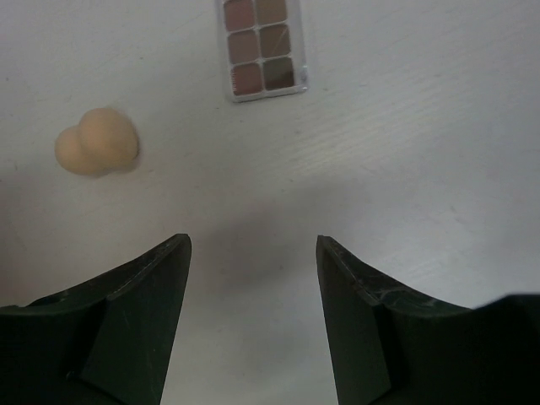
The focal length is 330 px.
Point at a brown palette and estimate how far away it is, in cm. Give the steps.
Location: (257, 25)
Opposite edges: (227, 50), (293, 42)
Size in the image = √((293 - 227)² + (50 - 42)²) = 66 px
True size ≈ 4.3 cm
Depth = focal length × true size / size in the image = 330 × 4.3 / 66 = 21.5 cm
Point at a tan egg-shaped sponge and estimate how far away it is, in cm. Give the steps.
Location: (102, 143)
Opposite edges: (54, 150), (135, 132)
Size in the image = √((135 - 54)² + (150 - 132)²) = 83 px
True size ≈ 5.2 cm
Depth = focal length × true size / size in the image = 330 × 5.2 / 83 = 20.7 cm
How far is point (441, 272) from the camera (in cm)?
20.7
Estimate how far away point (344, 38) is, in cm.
20.6
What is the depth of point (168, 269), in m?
0.118
